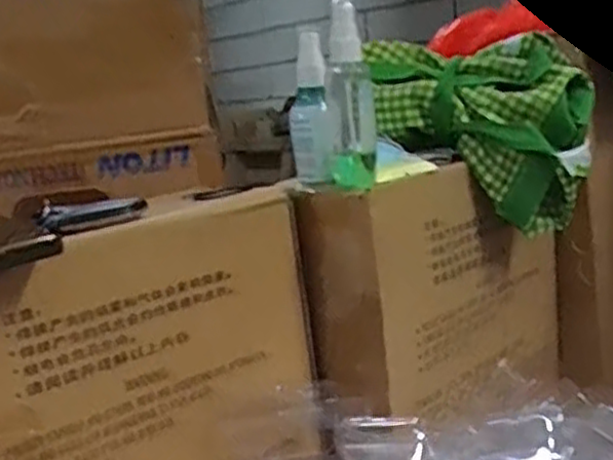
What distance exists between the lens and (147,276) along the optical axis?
1.723 ft

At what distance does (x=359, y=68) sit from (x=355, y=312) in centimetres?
18.6

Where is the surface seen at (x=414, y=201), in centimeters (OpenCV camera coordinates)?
(8.4, -2.2, 59.9)

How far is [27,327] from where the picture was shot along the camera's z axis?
0.483 metres

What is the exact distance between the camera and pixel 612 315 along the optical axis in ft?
2.559

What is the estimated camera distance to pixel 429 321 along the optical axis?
62.0cm

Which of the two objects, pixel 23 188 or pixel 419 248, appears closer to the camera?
pixel 419 248

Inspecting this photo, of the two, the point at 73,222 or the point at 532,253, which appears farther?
the point at 532,253

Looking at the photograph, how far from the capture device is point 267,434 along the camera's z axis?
594mm

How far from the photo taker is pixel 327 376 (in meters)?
0.624

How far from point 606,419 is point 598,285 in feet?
0.970

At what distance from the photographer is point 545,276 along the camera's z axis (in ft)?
2.476

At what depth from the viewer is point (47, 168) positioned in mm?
740

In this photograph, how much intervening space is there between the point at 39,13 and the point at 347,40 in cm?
34.7

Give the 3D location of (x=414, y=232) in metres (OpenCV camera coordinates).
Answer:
(0.085, 0.002, 0.602)

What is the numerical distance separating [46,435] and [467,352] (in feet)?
1.150

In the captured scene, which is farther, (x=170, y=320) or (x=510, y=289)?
(x=510, y=289)

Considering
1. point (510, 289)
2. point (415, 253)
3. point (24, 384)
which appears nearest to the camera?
point (24, 384)

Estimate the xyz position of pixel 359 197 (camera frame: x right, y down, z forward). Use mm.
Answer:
(39, -24, 564)

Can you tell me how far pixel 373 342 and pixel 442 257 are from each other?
0.322ft

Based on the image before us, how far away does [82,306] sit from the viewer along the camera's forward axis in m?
0.502

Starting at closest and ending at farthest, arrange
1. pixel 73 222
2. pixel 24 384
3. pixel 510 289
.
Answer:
1. pixel 24 384
2. pixel 73 222
3. pixel 510 289

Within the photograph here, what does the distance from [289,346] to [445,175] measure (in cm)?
18.8
